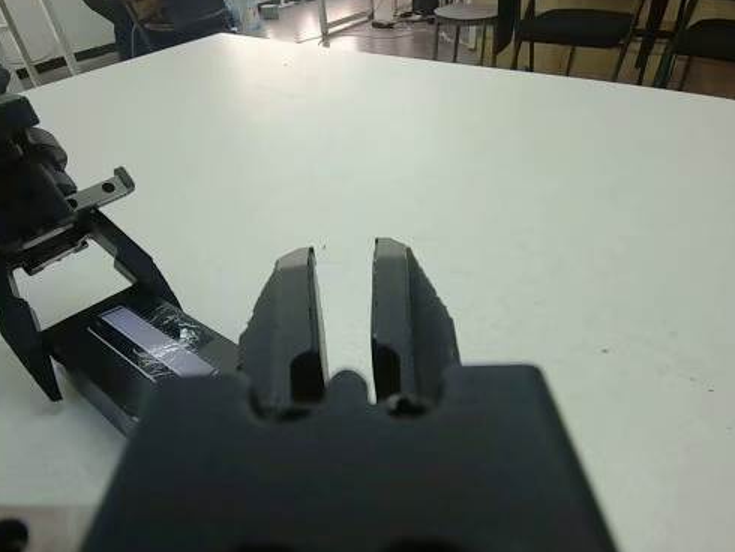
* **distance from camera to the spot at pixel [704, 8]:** 206.4 centimeters
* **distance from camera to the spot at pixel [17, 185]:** 21.5 centimeters
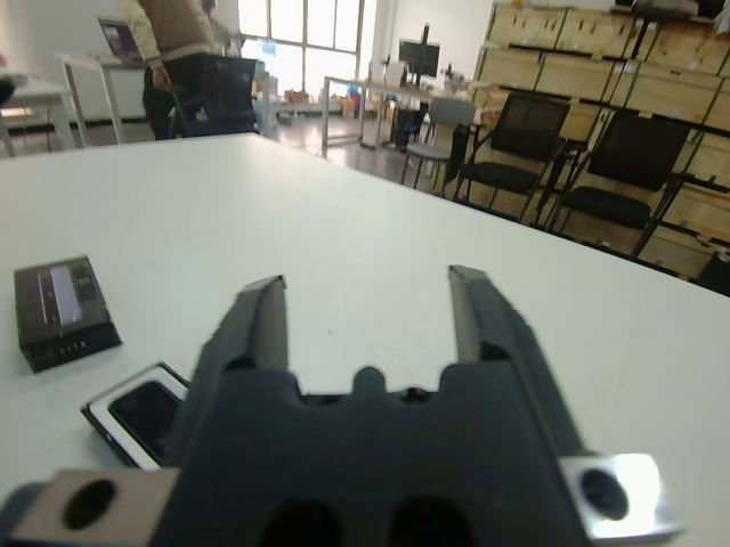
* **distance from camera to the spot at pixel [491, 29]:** 266.5 centimeters
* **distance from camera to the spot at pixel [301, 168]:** 73.2 centimeters
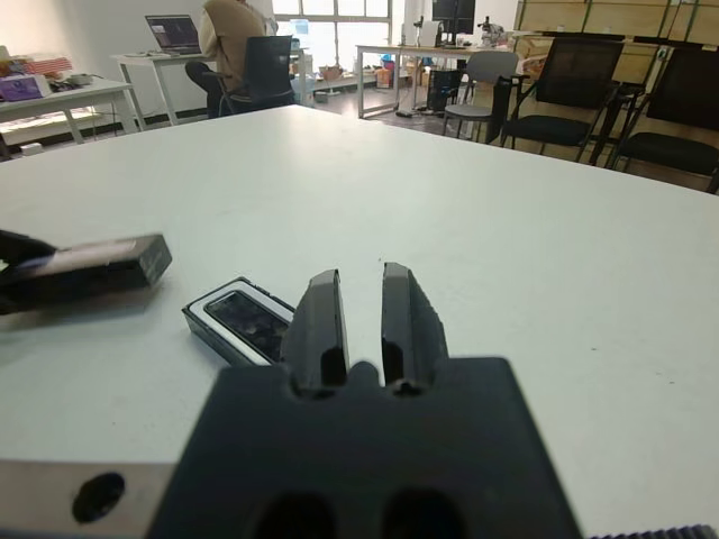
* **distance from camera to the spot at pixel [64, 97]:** 110.8 centimeters
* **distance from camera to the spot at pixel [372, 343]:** 22.7 centimeters
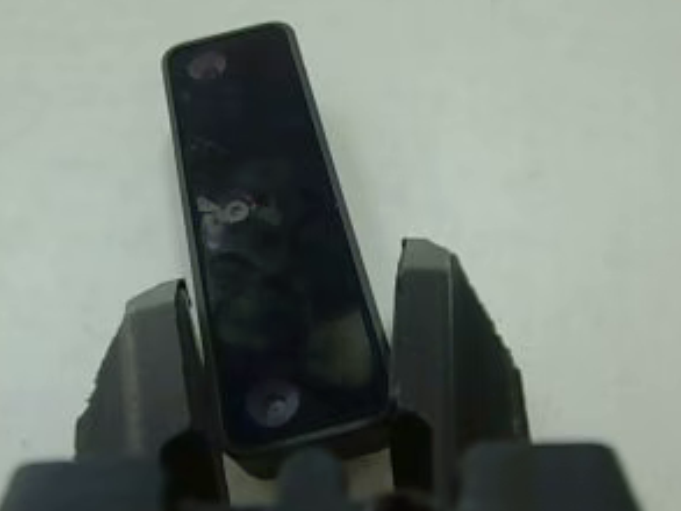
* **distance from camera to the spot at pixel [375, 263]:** 12.8 centimeters
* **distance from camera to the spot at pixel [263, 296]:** 10.9 centimeters
